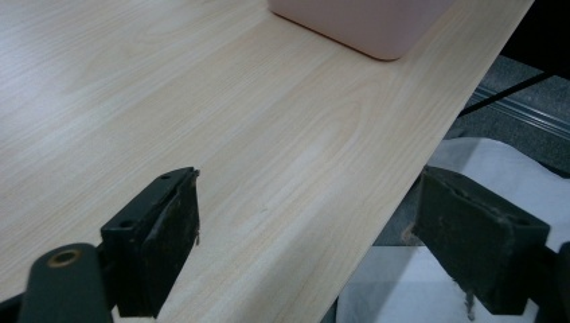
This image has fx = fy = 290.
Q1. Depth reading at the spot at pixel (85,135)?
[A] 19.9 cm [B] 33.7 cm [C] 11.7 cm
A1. [A] 19.9 cm

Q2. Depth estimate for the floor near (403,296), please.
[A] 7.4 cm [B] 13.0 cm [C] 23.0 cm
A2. [C] 23.0 cm

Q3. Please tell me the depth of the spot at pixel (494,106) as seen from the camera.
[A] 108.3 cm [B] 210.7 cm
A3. [A] 108.3 cm

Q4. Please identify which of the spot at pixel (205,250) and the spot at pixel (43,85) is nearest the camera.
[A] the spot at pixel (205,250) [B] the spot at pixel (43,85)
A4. [A] the spot at pixel (205,250)

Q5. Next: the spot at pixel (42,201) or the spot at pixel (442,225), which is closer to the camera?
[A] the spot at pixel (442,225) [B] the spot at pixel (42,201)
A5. [A] the spot at pixel (442,225)

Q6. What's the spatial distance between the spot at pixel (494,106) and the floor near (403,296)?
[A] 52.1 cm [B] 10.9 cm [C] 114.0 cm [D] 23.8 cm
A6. [C] 114.0 cm

